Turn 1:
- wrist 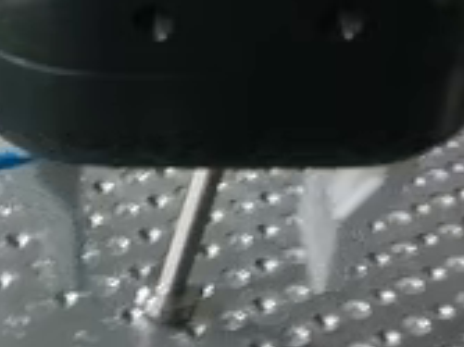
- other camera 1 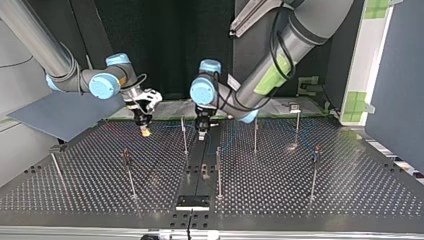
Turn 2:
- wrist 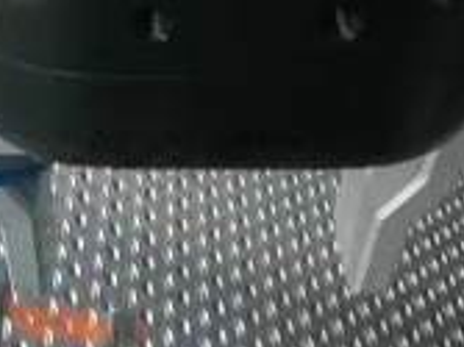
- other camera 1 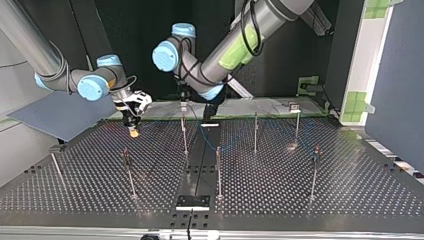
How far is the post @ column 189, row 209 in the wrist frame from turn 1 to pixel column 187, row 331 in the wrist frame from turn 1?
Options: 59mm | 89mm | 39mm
39mm
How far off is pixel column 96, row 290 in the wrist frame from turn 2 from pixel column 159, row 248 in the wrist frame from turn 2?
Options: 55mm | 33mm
55mm
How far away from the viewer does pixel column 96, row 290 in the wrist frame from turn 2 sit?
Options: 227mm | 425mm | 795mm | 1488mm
425mm
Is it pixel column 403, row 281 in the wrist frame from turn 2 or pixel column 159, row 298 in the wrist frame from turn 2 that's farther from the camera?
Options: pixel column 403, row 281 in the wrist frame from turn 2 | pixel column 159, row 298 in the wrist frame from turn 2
pixel column 403, row 281 in the wrist frame from turn 2
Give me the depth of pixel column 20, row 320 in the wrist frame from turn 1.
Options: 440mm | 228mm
228mm
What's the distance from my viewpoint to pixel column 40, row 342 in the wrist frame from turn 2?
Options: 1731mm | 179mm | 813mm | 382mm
382mm
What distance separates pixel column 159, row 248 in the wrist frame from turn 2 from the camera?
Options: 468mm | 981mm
468mm
